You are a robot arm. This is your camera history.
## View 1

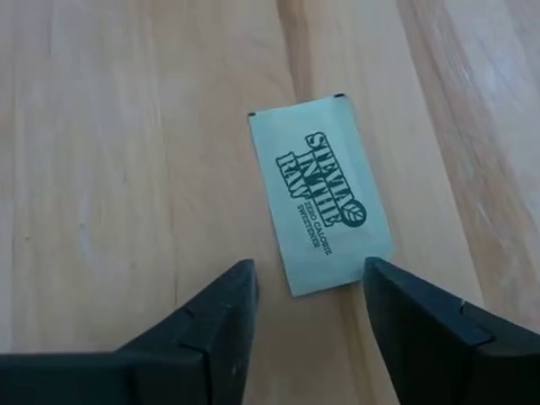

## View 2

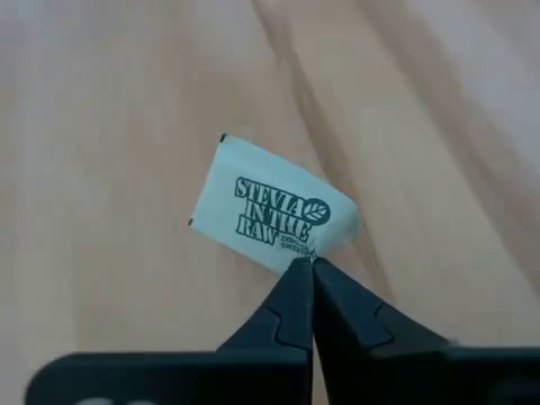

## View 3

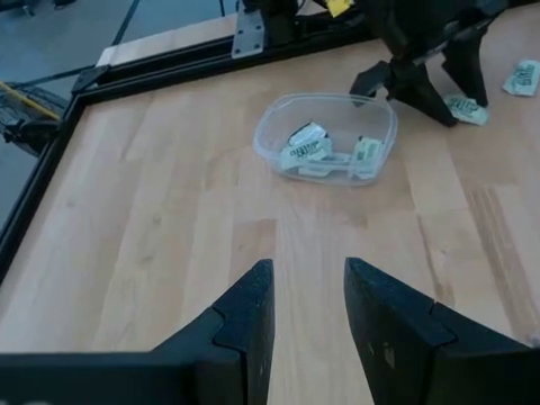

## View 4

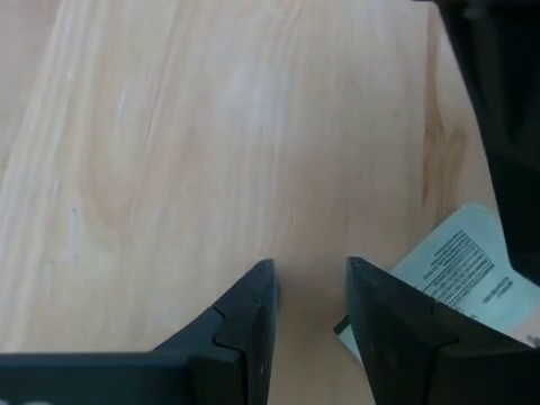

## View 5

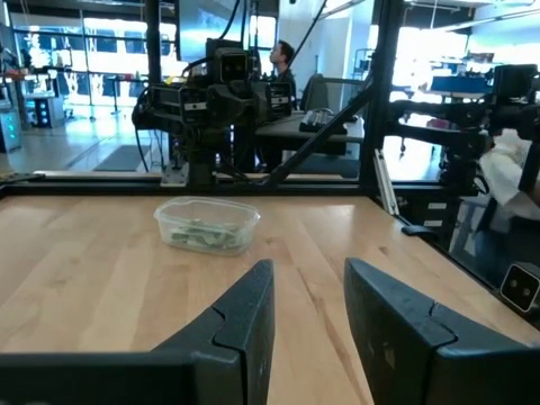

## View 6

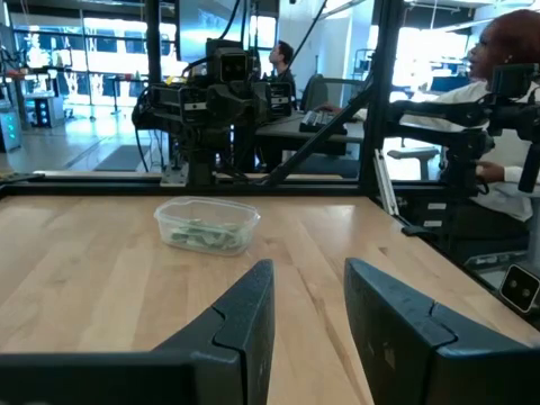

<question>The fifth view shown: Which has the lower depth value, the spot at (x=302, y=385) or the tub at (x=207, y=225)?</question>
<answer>spot at (x=302, y=385)</answer>
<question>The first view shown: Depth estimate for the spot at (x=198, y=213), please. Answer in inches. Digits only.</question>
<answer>4.3</answer>
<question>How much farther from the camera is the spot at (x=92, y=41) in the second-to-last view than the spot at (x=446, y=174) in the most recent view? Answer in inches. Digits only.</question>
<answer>141.3</answer>
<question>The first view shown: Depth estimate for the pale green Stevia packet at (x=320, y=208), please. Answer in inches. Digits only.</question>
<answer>4.5</answer>
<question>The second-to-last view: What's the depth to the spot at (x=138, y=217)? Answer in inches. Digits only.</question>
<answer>24.4</answer>
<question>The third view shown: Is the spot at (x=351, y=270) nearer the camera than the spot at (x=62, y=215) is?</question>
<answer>Yes.</answer>
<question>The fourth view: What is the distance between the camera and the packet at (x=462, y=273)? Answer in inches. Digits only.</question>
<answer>4.1</answer>
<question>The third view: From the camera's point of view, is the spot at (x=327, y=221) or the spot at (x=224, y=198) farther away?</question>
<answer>spot at (x=224, y=198)</answer>
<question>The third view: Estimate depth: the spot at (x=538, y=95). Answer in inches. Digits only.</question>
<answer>15.3</answer>
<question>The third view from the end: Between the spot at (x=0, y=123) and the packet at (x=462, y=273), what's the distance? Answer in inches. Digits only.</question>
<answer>5.7</answer>
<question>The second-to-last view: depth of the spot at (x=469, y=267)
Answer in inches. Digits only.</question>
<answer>19.8</answer>
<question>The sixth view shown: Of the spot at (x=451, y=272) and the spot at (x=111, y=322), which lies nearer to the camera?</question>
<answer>spot at (x=111, y=322)</answer>
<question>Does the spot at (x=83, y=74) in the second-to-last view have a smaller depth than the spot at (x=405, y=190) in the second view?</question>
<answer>No.</answer>
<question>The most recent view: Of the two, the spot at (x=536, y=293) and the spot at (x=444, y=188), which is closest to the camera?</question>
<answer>spot at (x=536, y=293)</answer>
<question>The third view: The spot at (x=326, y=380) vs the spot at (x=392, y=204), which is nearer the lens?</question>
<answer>spot at (x=326, y=380)</answer>
